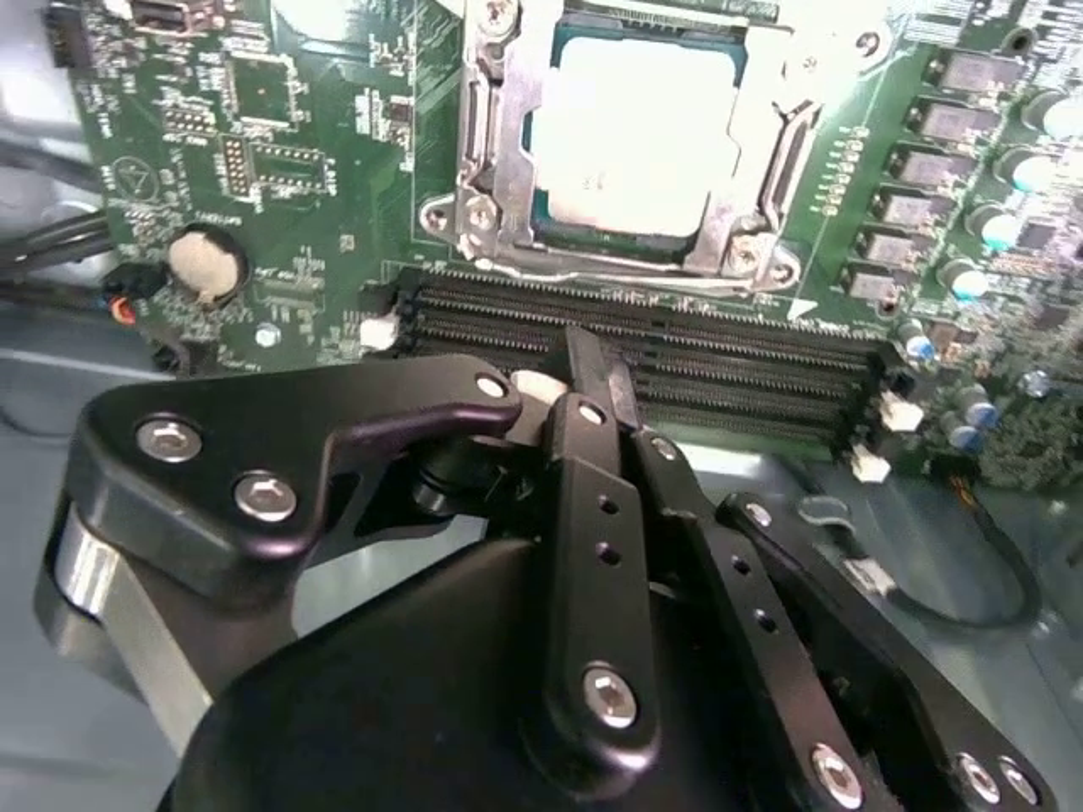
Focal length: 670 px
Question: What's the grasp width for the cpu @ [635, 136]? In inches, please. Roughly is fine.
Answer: 2 in.

